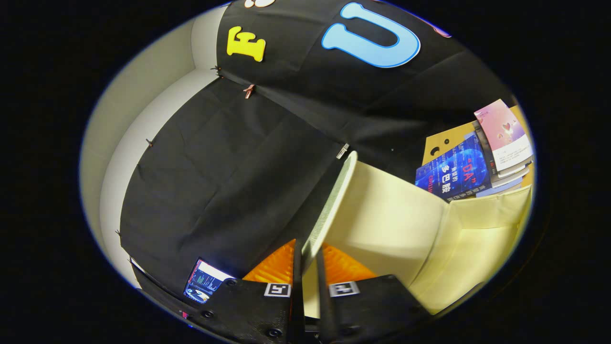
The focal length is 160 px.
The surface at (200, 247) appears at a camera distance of 60.7 cm.
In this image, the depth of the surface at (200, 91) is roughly 84.7 cm.
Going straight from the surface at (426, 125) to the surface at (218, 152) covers 106.1 cm.
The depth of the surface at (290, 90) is 77.2 cm.
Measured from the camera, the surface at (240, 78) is 82.8 cm away.
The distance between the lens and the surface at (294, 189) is 76.0 cm.
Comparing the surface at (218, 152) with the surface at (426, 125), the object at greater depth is the surface at (218, 152).
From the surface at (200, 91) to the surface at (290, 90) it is 82.4 cm.
